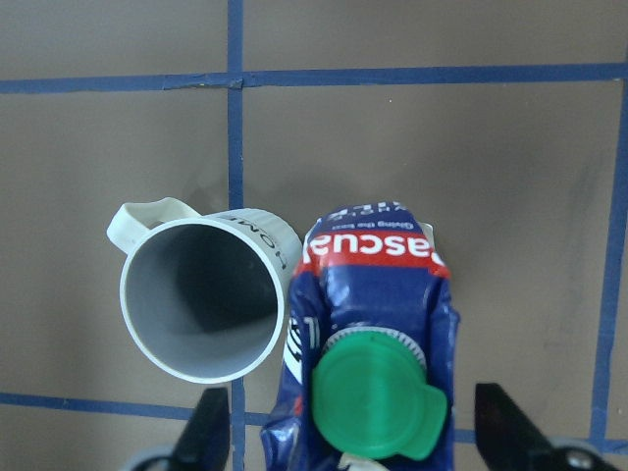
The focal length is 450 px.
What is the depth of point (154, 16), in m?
0.30
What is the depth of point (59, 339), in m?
0.34
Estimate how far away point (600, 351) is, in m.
0.29
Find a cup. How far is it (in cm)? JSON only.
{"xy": [206, 279], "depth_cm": 29.9}
